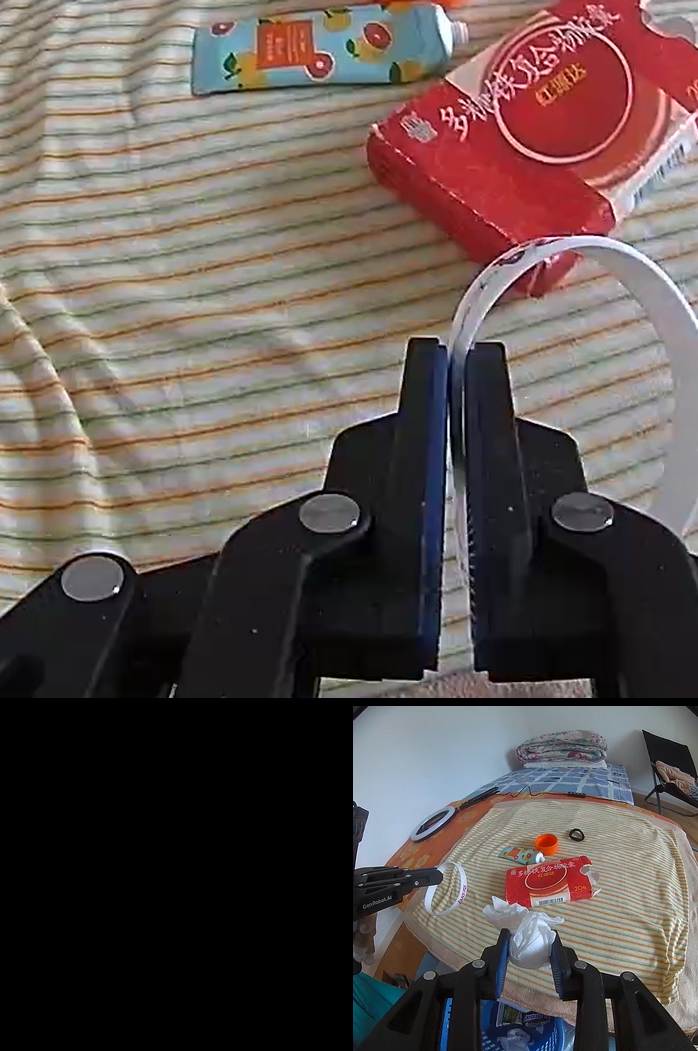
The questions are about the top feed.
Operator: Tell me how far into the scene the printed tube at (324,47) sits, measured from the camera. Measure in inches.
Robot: I'd estimate 10.7 inches.
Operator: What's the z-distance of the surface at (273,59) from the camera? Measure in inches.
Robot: 10.7 inches, roughly.
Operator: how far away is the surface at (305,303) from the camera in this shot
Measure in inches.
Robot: Roughly 9.4 inches.
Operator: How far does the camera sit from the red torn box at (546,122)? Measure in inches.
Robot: 9.7 inches from the camera.
